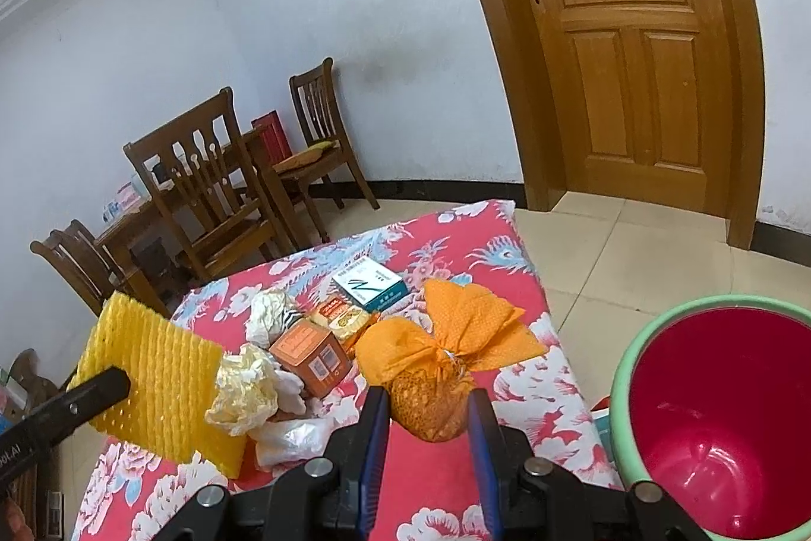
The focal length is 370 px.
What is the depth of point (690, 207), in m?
1.201
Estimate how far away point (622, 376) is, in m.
0.252
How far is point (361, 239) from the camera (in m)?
0.514
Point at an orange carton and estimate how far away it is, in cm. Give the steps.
Position in the image: (307, 349)
Opposite edges: (295, 374), (334, 335)
Apparent size = √((334 − 295)² + (374 − 335)²) = 55 px
Actual size ≈ 4.6 cm
Depth = focal length × actual size / apparent size = 370 × 4.6 / 55 = 30.9 cm
